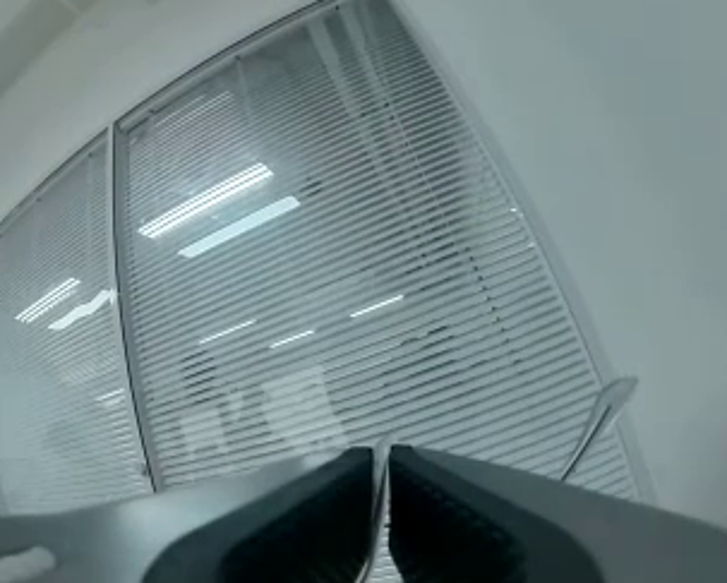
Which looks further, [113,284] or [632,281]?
[113,284]

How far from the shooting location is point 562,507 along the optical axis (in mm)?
64

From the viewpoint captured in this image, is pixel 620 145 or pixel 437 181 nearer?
pixel 620 145

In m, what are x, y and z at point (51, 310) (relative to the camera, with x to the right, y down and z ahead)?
(-1.116, 0.083, 1.076)

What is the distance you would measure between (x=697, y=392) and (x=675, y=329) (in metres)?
0.113

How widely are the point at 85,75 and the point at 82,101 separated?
18.5 cm

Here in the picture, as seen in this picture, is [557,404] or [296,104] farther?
[296,104]

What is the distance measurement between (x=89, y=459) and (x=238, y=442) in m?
0.598

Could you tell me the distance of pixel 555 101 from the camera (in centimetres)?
60.3

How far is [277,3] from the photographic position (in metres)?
0.975

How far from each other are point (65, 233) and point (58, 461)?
2.638 feet

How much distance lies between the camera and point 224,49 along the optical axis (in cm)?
98.7

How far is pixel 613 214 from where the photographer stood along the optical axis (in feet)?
1.784

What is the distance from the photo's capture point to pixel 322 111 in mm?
848

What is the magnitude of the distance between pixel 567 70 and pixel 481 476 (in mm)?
806

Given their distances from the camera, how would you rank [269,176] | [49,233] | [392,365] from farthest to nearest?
[49,233], [269,176], [392,365]

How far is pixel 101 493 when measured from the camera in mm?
879

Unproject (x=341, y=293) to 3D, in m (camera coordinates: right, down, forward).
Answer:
(-0.044, 0.005, 0.741)

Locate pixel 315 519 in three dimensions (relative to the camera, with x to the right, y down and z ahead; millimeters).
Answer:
(-11, 54, 78)

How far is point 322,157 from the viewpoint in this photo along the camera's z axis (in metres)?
0.821

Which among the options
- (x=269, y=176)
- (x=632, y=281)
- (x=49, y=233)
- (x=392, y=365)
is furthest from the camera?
(x=49, y=233)

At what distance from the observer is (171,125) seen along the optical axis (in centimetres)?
103.9

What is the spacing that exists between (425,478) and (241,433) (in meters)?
0.790
